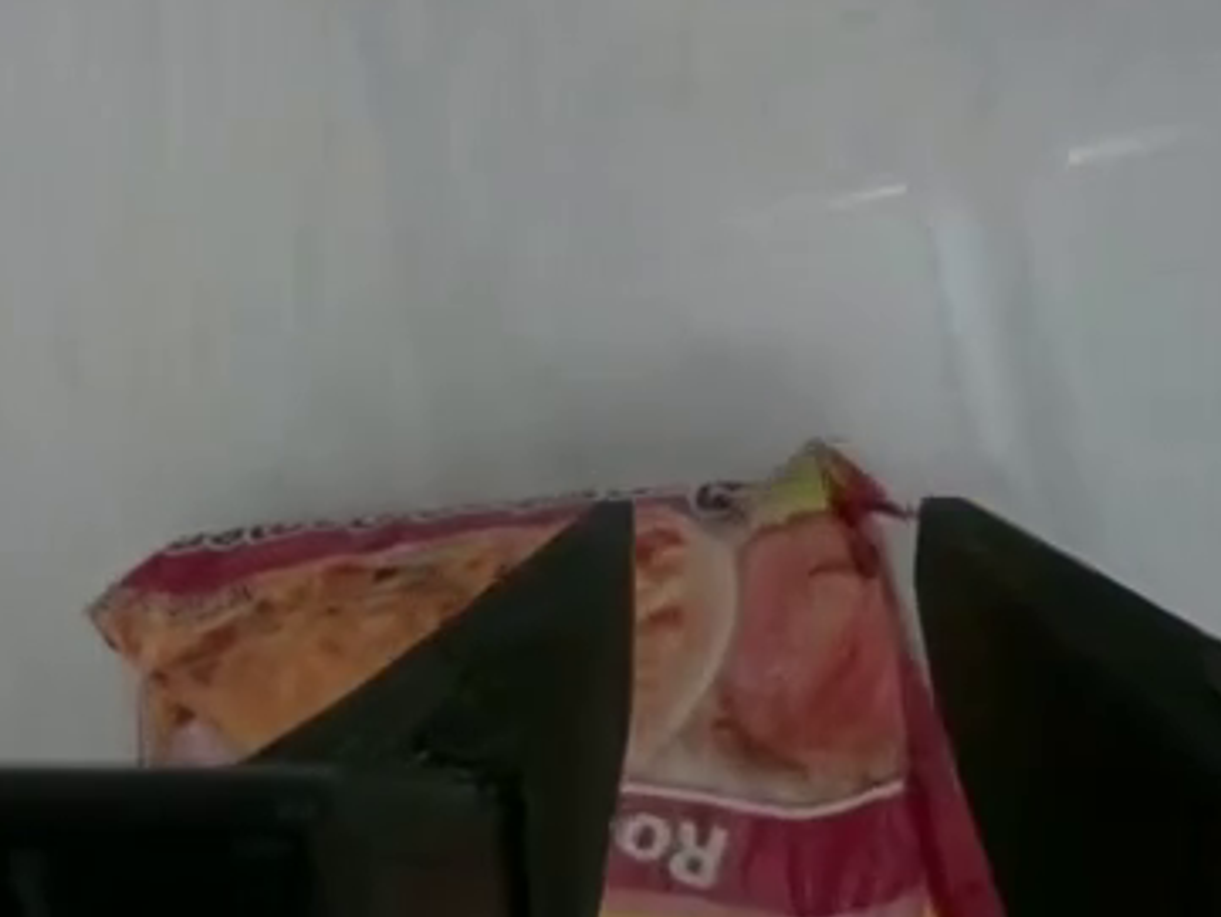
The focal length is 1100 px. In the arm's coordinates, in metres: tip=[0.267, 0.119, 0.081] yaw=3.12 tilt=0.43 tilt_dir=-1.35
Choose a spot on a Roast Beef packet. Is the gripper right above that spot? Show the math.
Roast Beef packet: pixel (766, 688)
Going straight down, the gripper lands at: (777, 500)
Gap right in the image ~ -0.001 m
Gap up in the image ~ -0.025 m
Image right, in the arm's axes = (cos(yaw), sin(yaw)) = (cos(3.12), sin(3.12)) = (-1.000, 0.022)
Image up, in the arm's axes = (-sin(yaw), cos(yaw)) = (-0.022, -1.000)
Move = gap right * image right + gap up * image up = -0.001 * (-1.000, 0.022) + (-0.025) * (-0.022, -1.000) = (0.002, 0.025) m
Target = tip + move = (0.267, 0.119) + (0.002, 0.025) = (0.269, 0.144) m
Distance to move = sqrt(0.002**2 + 0.025**2) = 0.025 m
Lined up (within 0.02 m)? 0.025 >= 0.02, so no
